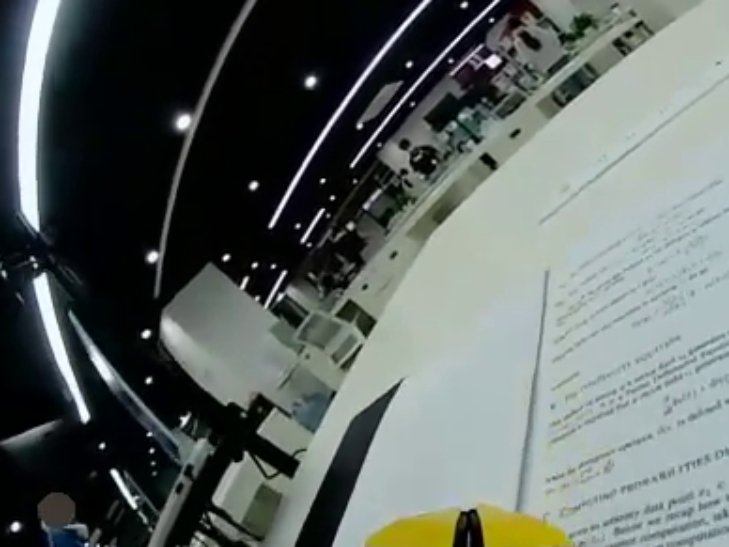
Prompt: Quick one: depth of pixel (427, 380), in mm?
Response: 289 millimeters

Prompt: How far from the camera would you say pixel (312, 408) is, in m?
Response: 3.818 meters

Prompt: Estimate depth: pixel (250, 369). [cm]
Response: 425.6 centimeters

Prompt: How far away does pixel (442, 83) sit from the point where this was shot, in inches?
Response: 221.2 inches

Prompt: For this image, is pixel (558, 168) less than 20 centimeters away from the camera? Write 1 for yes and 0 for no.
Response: 0

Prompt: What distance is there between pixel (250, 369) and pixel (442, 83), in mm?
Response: 4829 millimeters

